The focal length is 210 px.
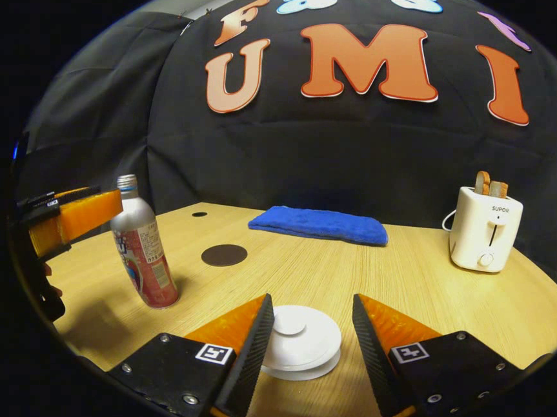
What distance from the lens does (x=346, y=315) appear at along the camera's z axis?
228 mm

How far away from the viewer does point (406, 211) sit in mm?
510

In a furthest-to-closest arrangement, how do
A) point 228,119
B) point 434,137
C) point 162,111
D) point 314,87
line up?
point 162,111 → point 228,119 → point 314,87 → point 434,137

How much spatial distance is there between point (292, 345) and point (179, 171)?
91.8cm

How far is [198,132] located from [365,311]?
875 mm

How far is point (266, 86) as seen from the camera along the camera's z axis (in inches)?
22.25

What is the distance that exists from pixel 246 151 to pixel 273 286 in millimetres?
531

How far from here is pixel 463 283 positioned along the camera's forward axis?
22.8 centimetres

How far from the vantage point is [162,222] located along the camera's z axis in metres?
0.630

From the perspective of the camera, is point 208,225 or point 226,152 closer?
point 208,225

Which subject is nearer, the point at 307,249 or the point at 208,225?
the point at 307,249

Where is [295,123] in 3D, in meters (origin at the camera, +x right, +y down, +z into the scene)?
(0.045, -0.290, 0.571)

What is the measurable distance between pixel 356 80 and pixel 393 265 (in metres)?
0.536

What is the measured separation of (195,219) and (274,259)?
0.376 metres

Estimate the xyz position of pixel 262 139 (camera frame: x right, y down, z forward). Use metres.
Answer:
(-0.058, -0.254, 0.639)

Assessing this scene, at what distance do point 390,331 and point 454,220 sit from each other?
49.0 centimetres

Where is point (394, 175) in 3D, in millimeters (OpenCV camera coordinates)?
(311, -103, 488)

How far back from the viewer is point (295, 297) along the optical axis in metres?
0.281

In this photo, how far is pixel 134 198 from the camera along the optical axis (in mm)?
215

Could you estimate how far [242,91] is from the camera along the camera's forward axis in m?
0.614

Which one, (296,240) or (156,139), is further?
(156,139)

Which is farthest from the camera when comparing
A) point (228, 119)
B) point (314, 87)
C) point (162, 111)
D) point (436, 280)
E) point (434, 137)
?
point (162, 111)

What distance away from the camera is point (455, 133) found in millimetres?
349
